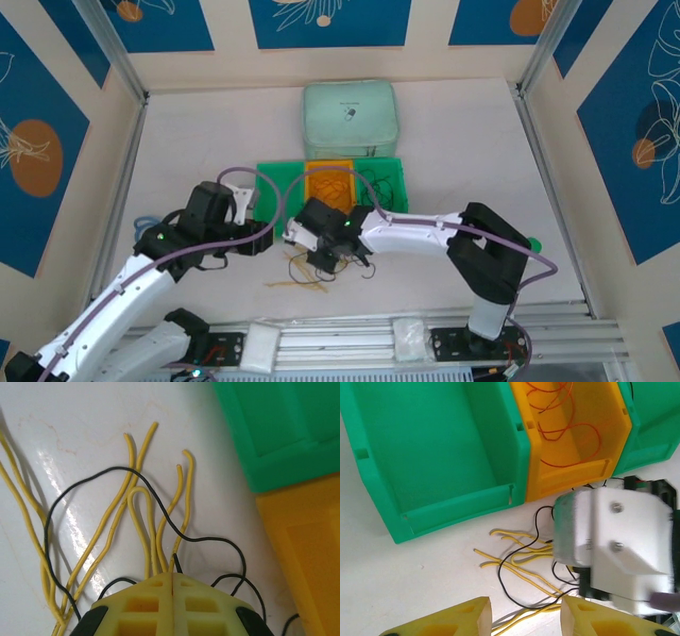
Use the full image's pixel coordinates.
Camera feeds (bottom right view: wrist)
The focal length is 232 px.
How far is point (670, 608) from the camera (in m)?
0.091
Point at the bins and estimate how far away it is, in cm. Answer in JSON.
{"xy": [433, 446], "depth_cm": 23.1}
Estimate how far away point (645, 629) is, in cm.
6.3
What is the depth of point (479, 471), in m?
0.246
